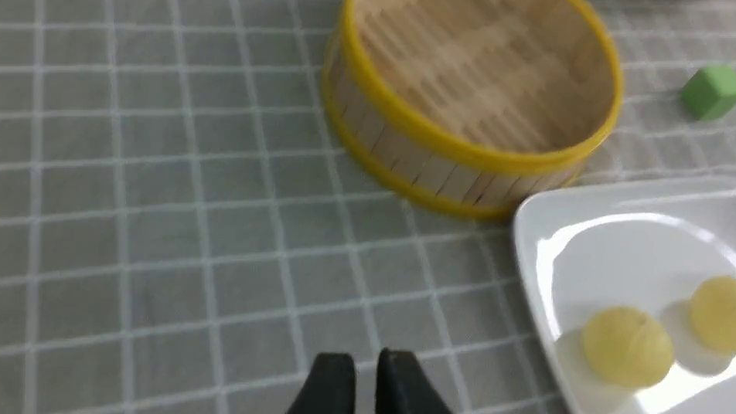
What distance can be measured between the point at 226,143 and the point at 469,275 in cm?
17.3

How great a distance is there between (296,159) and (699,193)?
0.970 ft

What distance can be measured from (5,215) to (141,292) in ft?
0.28

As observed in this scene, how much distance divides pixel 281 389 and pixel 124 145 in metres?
0.18

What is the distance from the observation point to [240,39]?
1.614 ft

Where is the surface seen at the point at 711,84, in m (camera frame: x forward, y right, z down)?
(0.558, 0.266, -0.095)

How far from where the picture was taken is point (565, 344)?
0.42 m

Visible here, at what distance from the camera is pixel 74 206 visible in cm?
38.3

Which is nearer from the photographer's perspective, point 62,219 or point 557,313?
point 62,219

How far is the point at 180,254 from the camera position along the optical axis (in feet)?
1.26

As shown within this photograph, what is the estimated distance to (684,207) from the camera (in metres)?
0.51

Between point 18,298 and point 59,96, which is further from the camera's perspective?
point 59,96

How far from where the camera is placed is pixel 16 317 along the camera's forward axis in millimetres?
339

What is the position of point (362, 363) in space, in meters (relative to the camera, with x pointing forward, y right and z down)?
(0.379, -0.003, 0.085)

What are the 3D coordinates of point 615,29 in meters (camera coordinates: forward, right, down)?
(0.624, 0.216, -0.155)

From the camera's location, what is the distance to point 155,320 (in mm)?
359

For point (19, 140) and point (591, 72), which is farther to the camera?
point (591, 72)

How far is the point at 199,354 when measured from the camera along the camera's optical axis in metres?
0.35

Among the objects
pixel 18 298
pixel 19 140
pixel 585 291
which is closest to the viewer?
pixel 18 298

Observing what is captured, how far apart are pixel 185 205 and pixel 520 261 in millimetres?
203

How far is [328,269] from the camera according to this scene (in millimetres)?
407

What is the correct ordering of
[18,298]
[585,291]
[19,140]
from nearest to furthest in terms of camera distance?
[18,298] < [19,140] < [585,291]

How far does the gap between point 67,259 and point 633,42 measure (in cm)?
49.5
